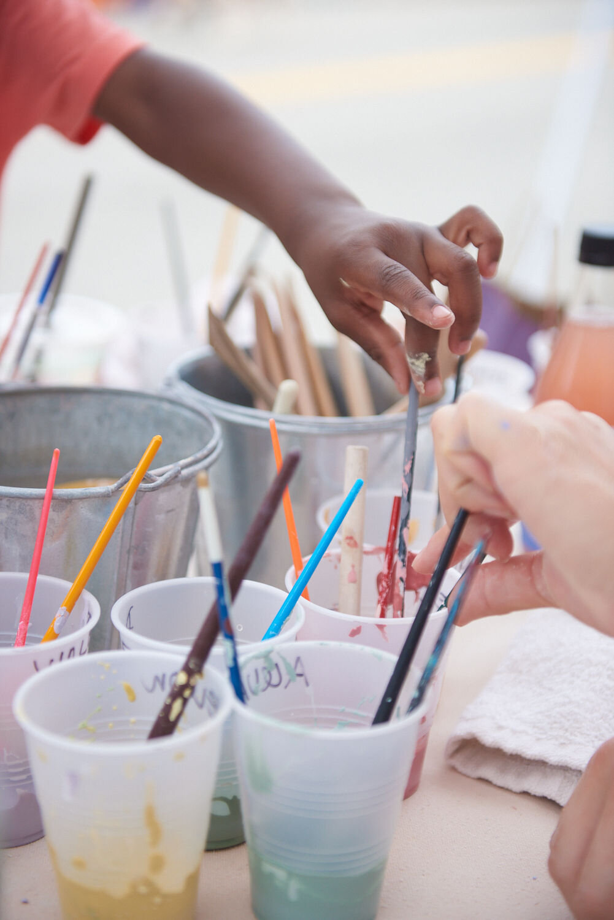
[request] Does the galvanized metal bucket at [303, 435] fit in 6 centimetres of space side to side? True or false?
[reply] false
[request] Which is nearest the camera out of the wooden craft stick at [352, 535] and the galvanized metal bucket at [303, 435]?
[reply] the wooden craft stick
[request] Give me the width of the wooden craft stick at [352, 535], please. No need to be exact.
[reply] 1 centimetre
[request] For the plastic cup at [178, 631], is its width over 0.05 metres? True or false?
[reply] true
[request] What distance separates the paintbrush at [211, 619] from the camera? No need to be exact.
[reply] 48 centimetres
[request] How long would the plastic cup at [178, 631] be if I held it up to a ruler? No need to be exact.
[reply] 11 centimetres
